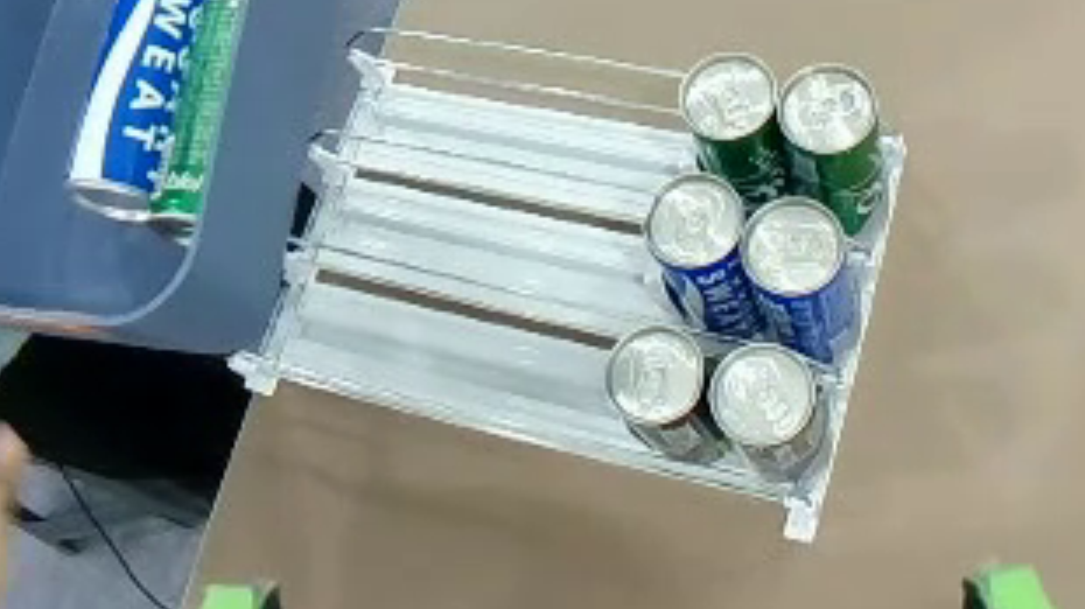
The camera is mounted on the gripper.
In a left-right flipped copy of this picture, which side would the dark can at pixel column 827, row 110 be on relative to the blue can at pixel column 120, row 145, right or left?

Left

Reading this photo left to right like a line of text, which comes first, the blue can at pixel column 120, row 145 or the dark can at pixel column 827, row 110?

The blue can

